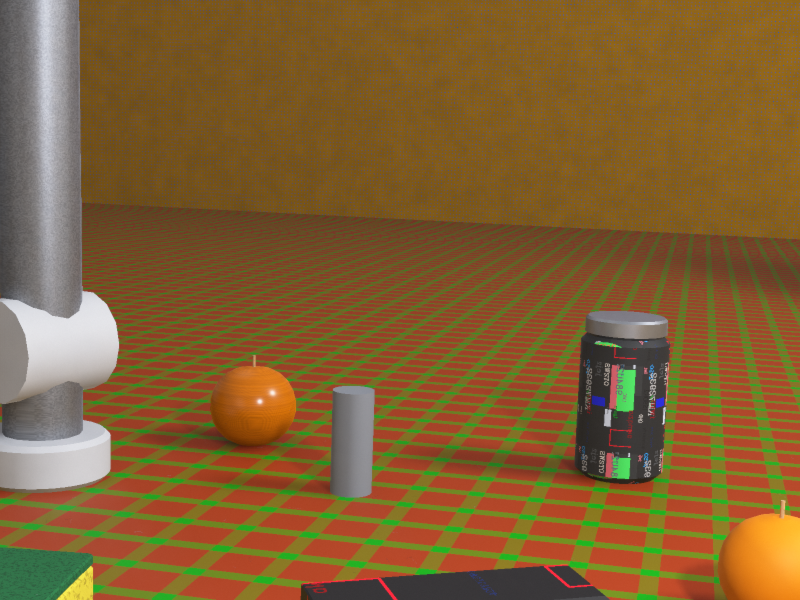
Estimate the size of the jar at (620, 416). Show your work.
Real size ≈ 13.8 cm
Endpoints: (617, 483), (627, 311)
Size in pixels = sqrt((627 - 617)^2 + (483 - 311)^2) = 172 px
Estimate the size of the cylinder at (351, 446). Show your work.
Real size ≈ 8.3 cm
Endpoints: (350, 497), (353, 386)
Size in pixels = sqrt((353 - 350)^2 + (497 - 386)^2) = 111 px
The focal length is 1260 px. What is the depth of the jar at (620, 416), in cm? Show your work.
Distance from the camera = focal length * real size / size in pixels = 1260 * 13.8 / 172 = 101.1 cm
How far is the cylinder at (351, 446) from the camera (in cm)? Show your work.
Distance from the camera = focal length * real size / size in pixels = 1260 * 8.3 / 111 = 94.2 cm
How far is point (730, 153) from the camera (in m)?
3.726
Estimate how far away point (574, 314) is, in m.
1.969
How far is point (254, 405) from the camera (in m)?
1.055
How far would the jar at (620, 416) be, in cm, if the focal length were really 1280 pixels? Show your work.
Distance from the camera = focal length * real size / size in pixels = 1280 * 13.8 / 172 = 102.7 cm
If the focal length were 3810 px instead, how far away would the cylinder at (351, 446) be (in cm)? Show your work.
Distance from the camera = focal length * real size / size in pixels = 3810 * 8.3 / 111 = 284.9 cm
